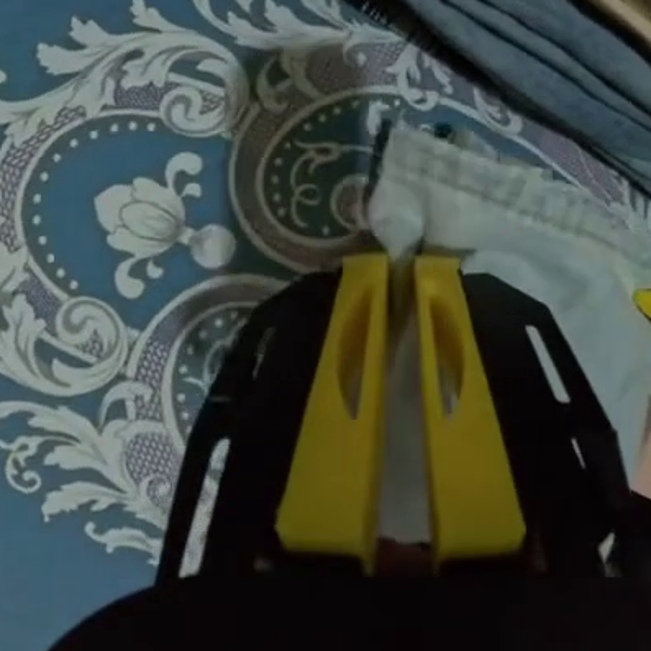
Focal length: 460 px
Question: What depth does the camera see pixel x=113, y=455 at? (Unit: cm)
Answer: 21.4 cm

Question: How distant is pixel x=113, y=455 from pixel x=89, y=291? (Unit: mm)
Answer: 79 mm

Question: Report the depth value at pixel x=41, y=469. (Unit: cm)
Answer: 20.6 cm

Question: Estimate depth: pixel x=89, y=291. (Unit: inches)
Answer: 8.1 in

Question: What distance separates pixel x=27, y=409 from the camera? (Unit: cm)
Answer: 20.2 cm

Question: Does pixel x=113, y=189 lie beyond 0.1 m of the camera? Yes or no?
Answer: Yes

